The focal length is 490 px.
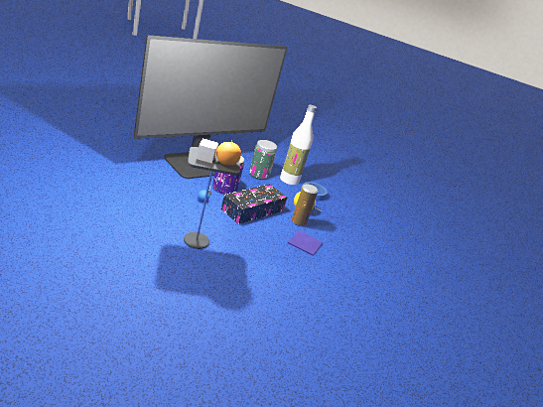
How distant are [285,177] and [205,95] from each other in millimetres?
430

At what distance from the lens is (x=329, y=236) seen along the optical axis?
1604 millimetres

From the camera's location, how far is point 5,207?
130.7cm

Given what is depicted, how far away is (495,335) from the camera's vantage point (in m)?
1.39

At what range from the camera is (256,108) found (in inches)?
71.08

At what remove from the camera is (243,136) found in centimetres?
212.2

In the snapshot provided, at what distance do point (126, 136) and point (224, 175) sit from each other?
47.8cm

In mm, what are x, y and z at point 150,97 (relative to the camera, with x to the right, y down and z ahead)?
(-377, -329, 1516)

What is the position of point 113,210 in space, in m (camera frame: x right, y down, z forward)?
(-0.459, 0.021, 1.421)

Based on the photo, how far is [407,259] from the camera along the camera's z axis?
5.276ft

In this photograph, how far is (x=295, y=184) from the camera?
1.86 metres

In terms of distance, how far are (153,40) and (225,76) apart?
0.30 metres

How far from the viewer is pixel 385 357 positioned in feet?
3.94

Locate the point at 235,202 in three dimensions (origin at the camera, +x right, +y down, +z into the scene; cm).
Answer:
(-11.1, -0.5, 152.6)

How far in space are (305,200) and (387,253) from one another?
0.33 meters

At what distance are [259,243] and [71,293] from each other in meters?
0.56

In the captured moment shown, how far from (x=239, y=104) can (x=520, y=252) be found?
1.18 meters

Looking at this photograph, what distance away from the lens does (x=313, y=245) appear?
1527 mm

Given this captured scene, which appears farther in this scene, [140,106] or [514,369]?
[140,106]
